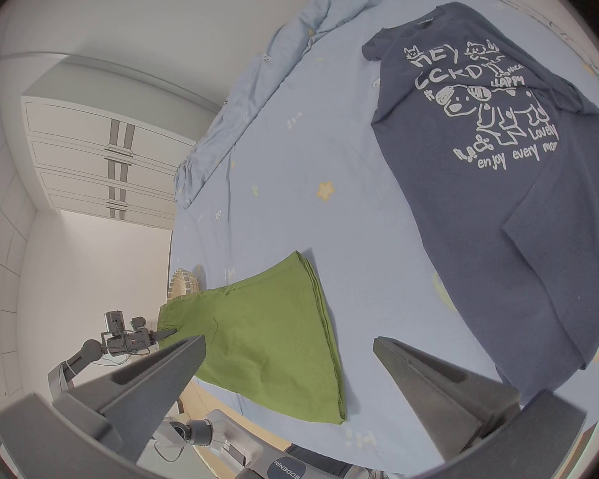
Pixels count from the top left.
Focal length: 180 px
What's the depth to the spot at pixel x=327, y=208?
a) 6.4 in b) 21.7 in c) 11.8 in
c
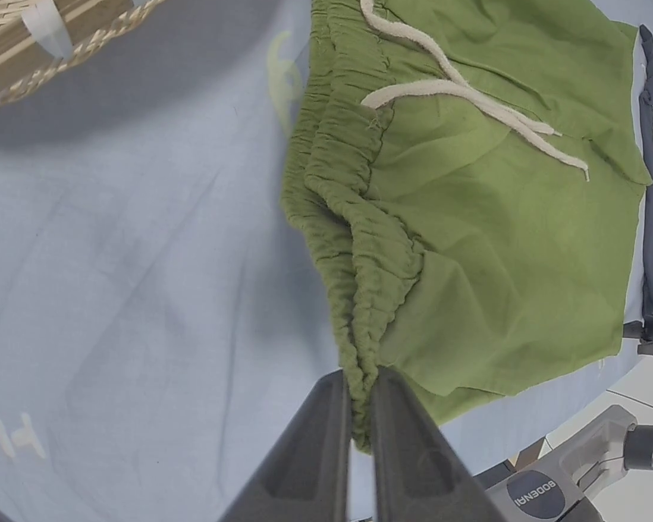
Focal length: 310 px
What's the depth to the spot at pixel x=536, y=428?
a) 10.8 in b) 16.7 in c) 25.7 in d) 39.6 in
a
